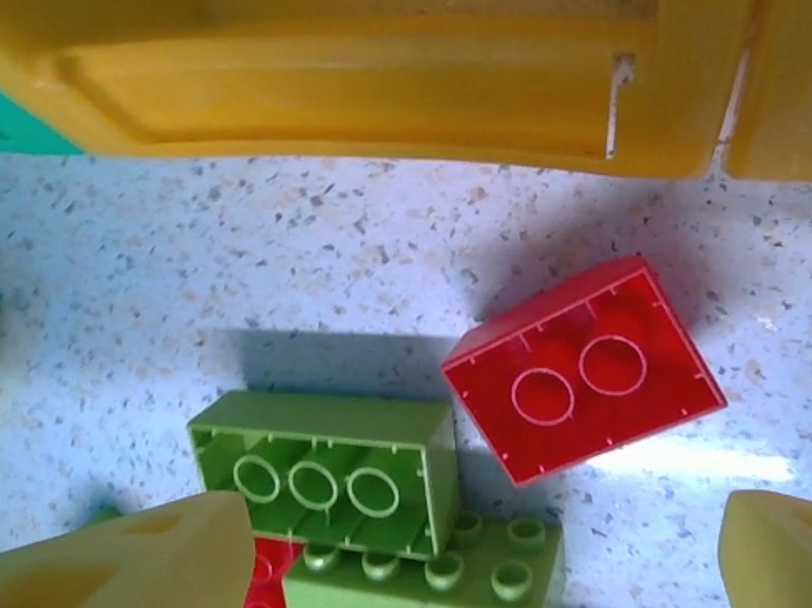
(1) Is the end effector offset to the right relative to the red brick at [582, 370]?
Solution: No.
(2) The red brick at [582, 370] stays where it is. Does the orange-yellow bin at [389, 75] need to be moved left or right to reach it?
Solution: Right.
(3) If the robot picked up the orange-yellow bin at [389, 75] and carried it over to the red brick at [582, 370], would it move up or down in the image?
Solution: Down.
